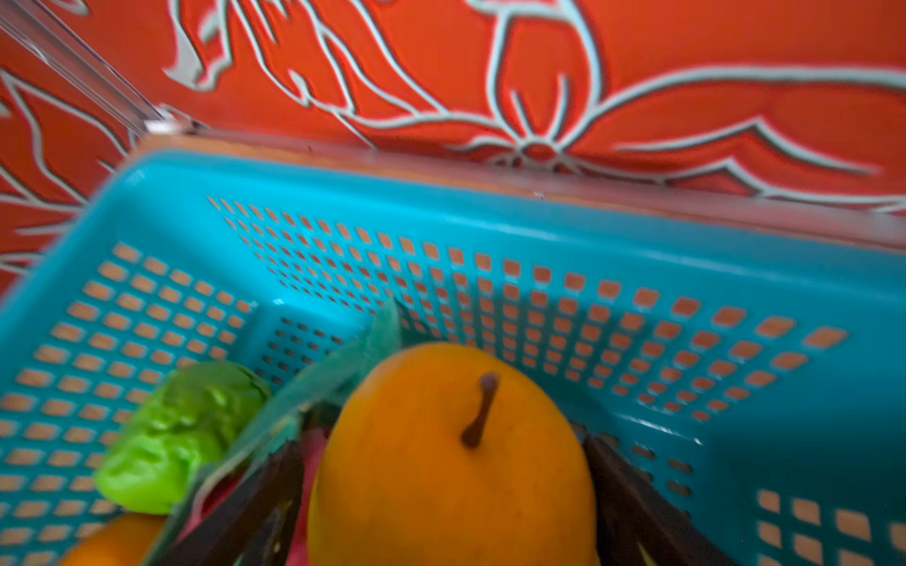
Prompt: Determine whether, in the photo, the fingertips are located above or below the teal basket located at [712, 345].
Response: Below.

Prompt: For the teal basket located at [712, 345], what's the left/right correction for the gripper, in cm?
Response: 9.0 cm right.

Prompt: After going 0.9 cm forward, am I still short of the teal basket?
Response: Yep.

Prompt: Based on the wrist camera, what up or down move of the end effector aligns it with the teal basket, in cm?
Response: 2.1 cm up.

